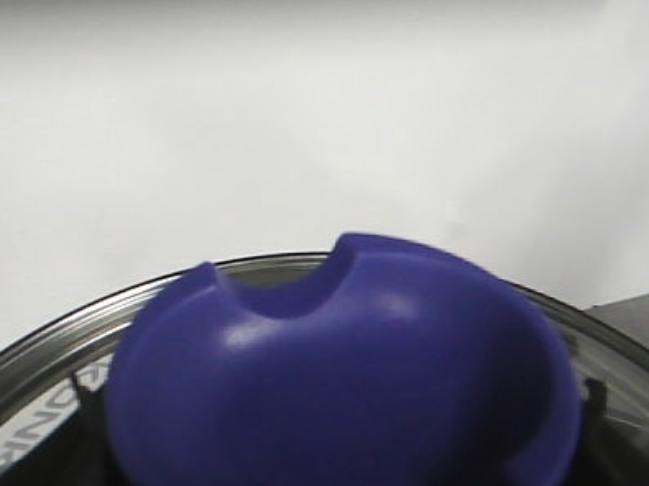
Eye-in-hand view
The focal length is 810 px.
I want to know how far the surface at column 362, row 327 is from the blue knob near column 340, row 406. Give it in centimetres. 1.1cm.
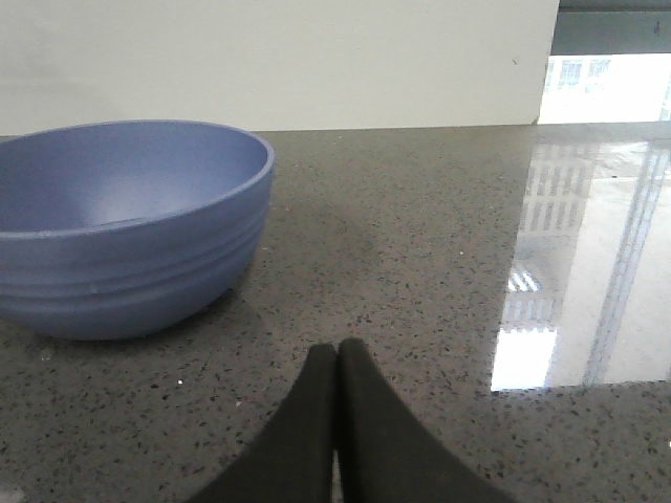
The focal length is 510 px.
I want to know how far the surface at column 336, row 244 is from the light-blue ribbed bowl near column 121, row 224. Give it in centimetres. 16.4cm.
